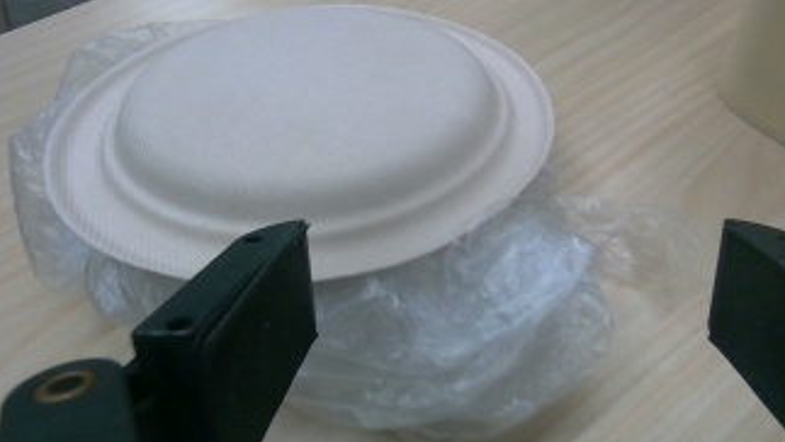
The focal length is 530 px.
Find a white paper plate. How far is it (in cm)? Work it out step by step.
Position in the image: (351, 117)
Edge pixels: (49, 143), (550, 143)
Size in pixels = 550 - 49 = 501 px
Actual size ≈ 16.9 cm
Distance from the camera = focal length · actual size / size in pixels = 530 · 16.9 / 501 = 17.9 cm
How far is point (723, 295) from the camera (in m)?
0.093
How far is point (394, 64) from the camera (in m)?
0.191
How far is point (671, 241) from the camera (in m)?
0.202
